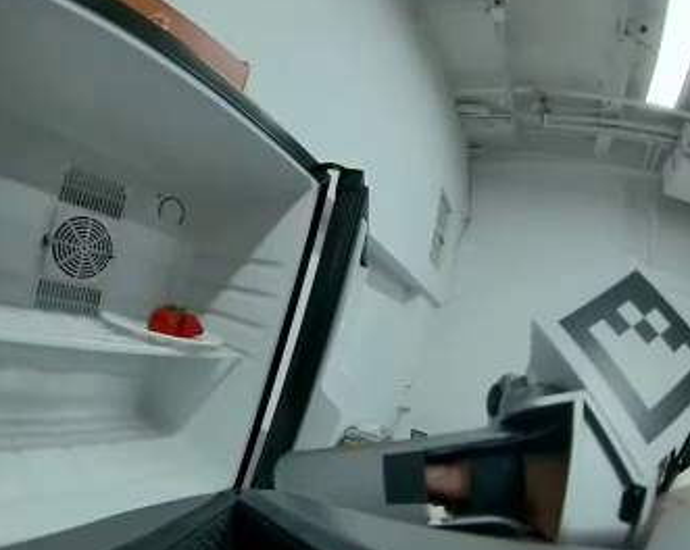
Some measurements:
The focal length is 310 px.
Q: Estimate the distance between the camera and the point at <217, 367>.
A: Maybe 15.2 inches.
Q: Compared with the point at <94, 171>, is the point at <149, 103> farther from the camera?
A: nope
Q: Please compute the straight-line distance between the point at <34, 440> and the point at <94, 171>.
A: Approximately 14.2 inches.
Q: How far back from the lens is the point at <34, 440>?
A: Approximately 8.3 inches.
